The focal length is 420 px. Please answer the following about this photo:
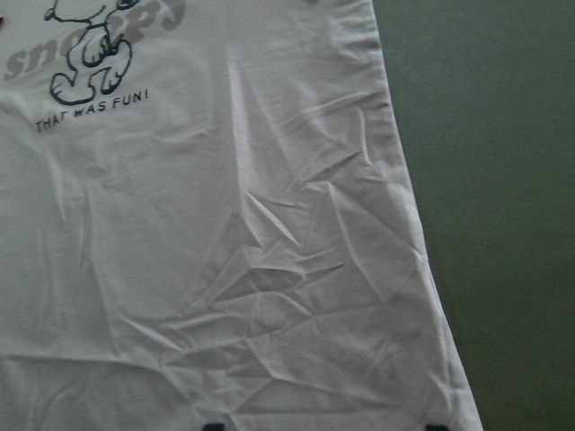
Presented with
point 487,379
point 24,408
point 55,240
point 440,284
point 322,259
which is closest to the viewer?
point 487,379

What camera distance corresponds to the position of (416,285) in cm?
23.1

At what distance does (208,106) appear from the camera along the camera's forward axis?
0.32 meters

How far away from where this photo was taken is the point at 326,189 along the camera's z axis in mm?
268

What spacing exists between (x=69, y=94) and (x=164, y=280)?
8.19 inches

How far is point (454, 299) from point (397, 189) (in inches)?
2.81

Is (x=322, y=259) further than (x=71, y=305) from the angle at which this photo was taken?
No

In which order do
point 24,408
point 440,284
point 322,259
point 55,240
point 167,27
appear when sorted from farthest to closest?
point 167,27, point 55,240, point 24,408, point 322,259, point 440,284

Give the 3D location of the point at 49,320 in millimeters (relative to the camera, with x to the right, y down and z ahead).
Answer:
(-169, 75, 293)

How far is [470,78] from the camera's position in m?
0.27

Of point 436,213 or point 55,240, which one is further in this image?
point 55,240

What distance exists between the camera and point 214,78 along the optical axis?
12.86 inches

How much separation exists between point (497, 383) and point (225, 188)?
19.8 centimetres

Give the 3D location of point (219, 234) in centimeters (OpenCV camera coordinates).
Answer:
(-4.6, 1.4, 27.8)

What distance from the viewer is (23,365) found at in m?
0.29

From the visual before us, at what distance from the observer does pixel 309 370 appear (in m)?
0.23

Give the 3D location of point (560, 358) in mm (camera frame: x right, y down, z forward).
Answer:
(134, 71, 204)

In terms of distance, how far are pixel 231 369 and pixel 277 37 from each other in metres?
0.24

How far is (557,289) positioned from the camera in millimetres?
214

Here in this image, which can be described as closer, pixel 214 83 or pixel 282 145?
pixel 282 145

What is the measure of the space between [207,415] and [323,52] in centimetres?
25.5

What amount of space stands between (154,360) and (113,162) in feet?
0.52

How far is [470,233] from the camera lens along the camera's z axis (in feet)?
0.77
